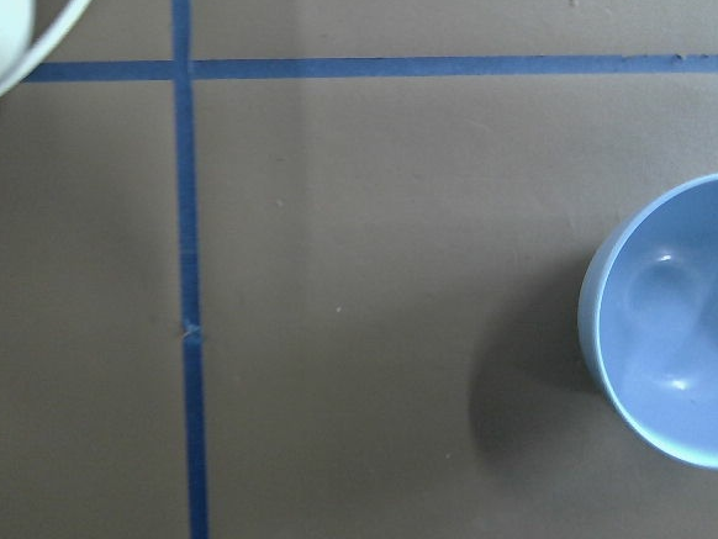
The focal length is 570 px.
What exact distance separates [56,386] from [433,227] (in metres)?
0.213

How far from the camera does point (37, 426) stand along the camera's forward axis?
29.2cm

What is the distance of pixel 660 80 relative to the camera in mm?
314

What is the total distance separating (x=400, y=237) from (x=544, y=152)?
9.0 cm

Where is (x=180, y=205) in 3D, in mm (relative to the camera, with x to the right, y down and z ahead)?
(-92, -33, 294)

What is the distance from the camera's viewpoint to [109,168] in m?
0.290

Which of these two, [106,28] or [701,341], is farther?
[701,341]

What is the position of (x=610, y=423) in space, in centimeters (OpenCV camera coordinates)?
(13.9, 8.5, 32.1)

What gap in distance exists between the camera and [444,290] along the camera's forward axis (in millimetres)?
309

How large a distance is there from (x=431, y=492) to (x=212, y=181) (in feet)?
0.666

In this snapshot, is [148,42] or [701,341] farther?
[701,341]

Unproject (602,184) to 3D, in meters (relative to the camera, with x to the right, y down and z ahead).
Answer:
(0.132, -0.046, 0.314)

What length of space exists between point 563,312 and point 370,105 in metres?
0.153

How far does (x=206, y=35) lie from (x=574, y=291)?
0.778 feet

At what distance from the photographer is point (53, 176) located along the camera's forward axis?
288mm

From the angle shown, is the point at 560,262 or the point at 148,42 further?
the point at 560,262

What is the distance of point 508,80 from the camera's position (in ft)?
1.007

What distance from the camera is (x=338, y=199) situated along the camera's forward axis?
30.2 centimetres

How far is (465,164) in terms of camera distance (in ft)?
1.007

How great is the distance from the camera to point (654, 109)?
31.5 centimetres

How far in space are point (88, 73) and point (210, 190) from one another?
0.084m
